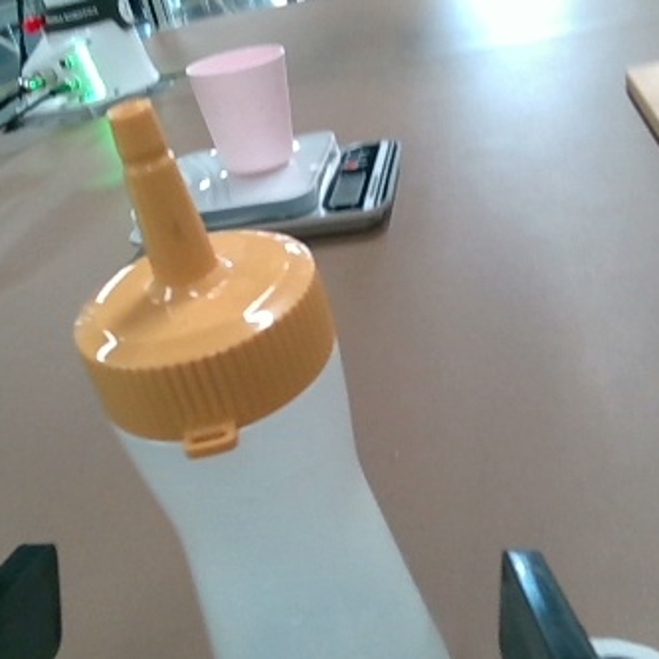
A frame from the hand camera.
Would moving the gripper left in the camera's view bring it closer to the pink cup?
a) no b) yes
b
Which direction, left or right, do you sweep the pink cup to get it closer to the gripper, as the camera sees it?
a) right b) left
a
If you stood beside the camera facing the same way as the lens, which side is the translucent whitish squeeze bottle at pixel (206, 343) on, right or left?
a) right b) left
b
With +z pointing forward from the camera, does the translucent whitish squeeze bottle at pixel (206, 343) have the greater z coordinate compared with the pink cup?
a) yes b) no
b
If y increases upward from the bottom of the image, is the y of the translucent whitish squeeze bottle at pixel (206, 343) minus the y of the pink cup positive or negative?
a) negative b) positive
a
